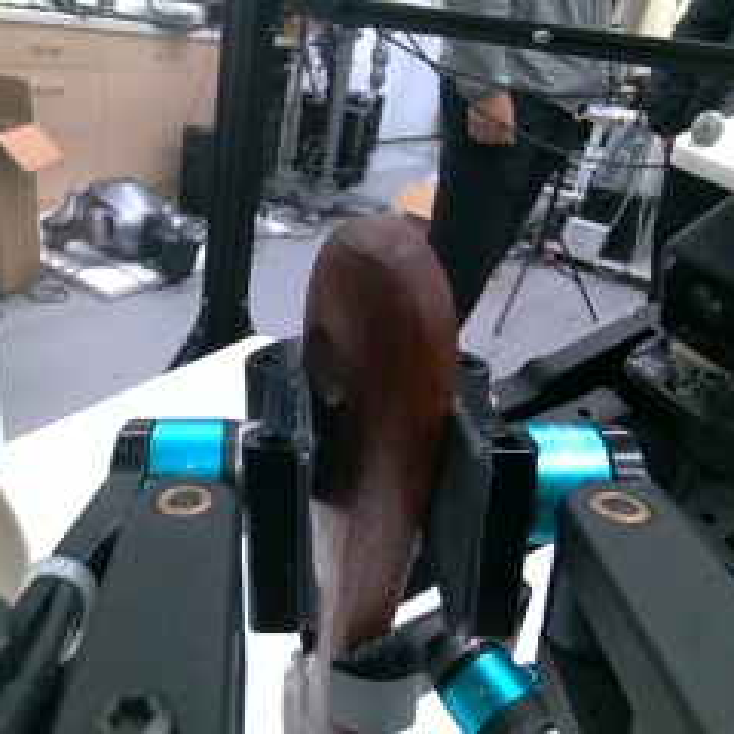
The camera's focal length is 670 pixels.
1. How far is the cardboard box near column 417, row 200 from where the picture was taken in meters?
2.804 meters
